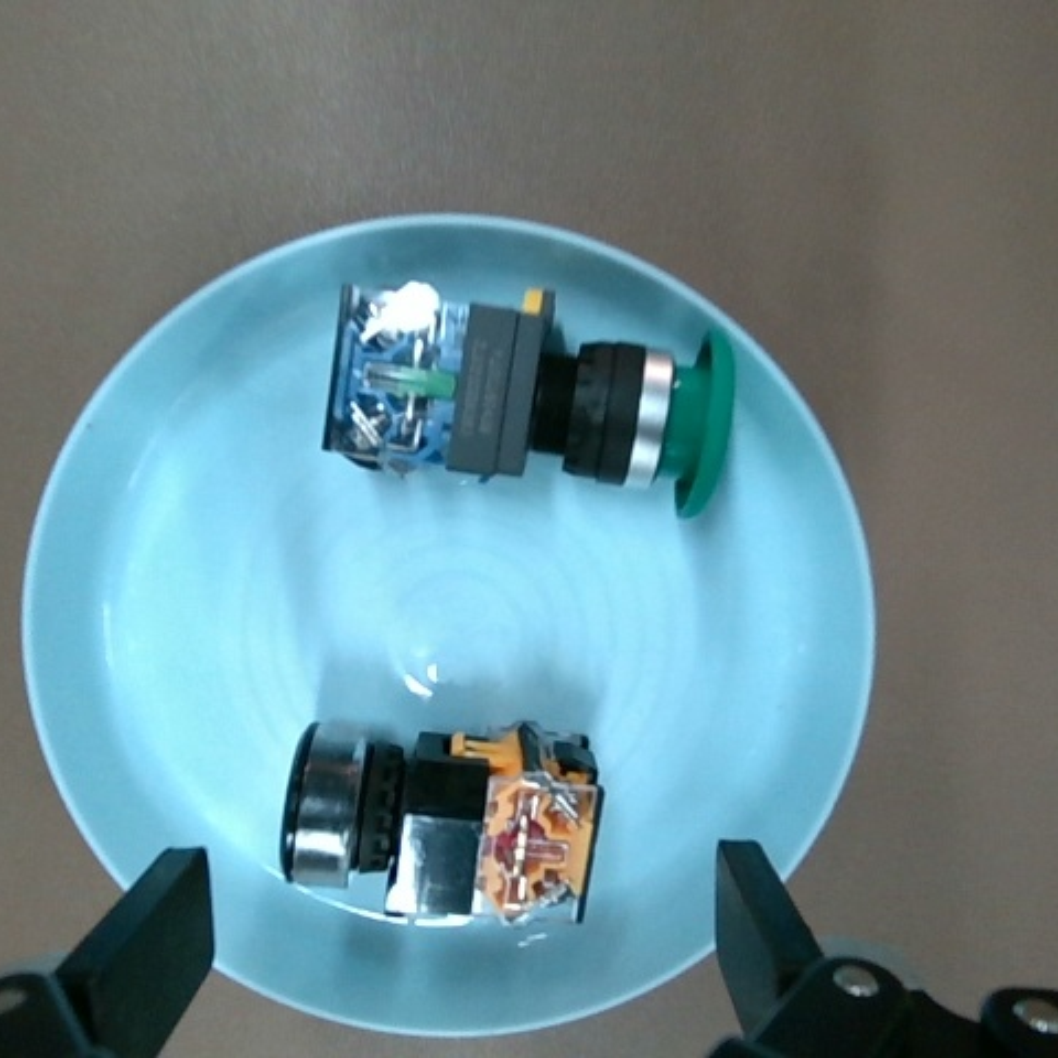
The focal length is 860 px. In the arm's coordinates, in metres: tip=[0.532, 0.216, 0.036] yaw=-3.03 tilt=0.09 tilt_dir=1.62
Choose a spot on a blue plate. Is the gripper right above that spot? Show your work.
Blue plate: pixel (210, 640)
Spot straight below the gripper: (475, 811)
Error right in the picture ≈ -0.064 m
Error up in the picture ≈ 0.032 m
Picture right, in the arm's axes = (cos(yaw), sin(yaw)) = (cos(-3.03), sin(-3.03)) = (-0.994, -0.111)
Picture up, in the arm's axes = (-sin(yaw), cos(yaw)) = (0.111, -0.994)
Move = error right * picture right + error up * picture up = -0.064 * (-0.994, -0.111) + 0.032 * (0.111, -0.994) = (0.067, -0.025) m
New position = tip + move = (0.532, 0.216) + (0.067, -0.025) = (0.599, 0.191) m
Distance to move = sqrt(0.067^2 + (-0.025)^2) = 0.072 m
Lined up (within 0.02 m)? 0.072 >= 0.02, so no
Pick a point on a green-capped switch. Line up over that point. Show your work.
Green-capped switch: pixel (516, 402)
Spot straight below the gripper: (475, 811)
Error right in the picture ≈ 0.011 m
Error up in the picture ≈ 0.086 m
Picture right, in the arm's axes = (cos(yaw), sin(yaw)) = (cos(-3.03), sin(-3.03)) = (-0.994, -0.111)
Picture up, in the arm's axes = (-sin(yaw), cos(yaw)) = (0.111, -0.994)
Move = error right * picture right + error up * picture up = 0.011 * (-0.994, -0.111) + 0.086 * (0.111, -0.994) = (-0.001, -0.087) m
New position = tip + move = (0.532, 0.216) + (-0.001, -0.087) = (0.531, 0.129) m
Distance to move = sqrt((-0.001)^2 + (-0.087)^2) = 0.087 m
Lined up to begin with (within 0.02 m)? 0.087 >= 0.02, so no
